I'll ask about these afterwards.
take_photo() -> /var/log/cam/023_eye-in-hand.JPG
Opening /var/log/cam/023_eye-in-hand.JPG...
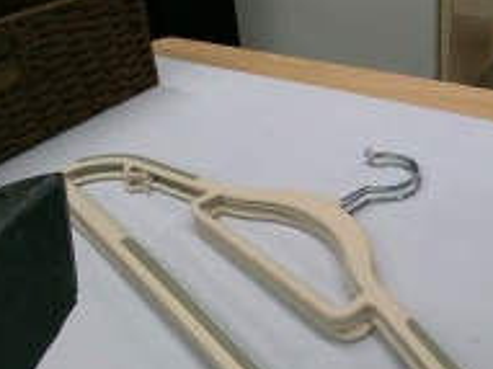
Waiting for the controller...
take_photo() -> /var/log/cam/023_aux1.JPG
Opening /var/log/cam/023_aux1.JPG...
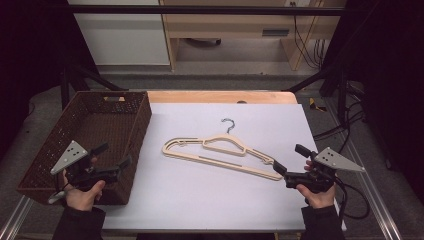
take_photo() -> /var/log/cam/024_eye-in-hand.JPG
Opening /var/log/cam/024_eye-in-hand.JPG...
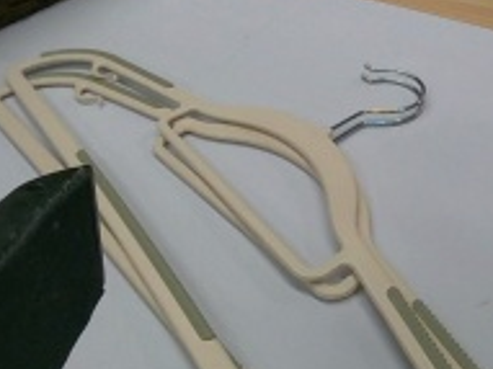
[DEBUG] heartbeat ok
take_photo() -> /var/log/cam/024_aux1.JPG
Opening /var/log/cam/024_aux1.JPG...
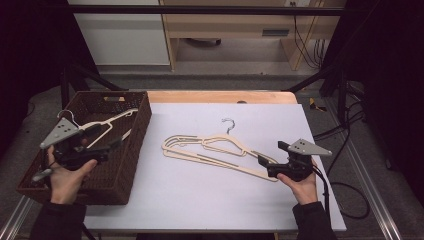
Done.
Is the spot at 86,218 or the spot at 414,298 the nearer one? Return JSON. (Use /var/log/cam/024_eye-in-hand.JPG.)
{"value": "spot at 86,218"}
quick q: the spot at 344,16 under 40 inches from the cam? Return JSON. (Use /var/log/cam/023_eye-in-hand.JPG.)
{"value": false}
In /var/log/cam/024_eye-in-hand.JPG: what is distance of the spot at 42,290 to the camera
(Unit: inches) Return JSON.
{"value_in": 3.2}
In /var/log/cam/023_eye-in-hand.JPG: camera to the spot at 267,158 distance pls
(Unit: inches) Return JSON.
{"value_in": 18.2}
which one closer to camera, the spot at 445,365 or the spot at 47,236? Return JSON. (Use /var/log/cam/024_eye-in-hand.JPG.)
{"value": "spot at 47,236"}
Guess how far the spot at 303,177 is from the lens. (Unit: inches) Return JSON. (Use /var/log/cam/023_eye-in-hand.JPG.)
{"value_in": 16.9}
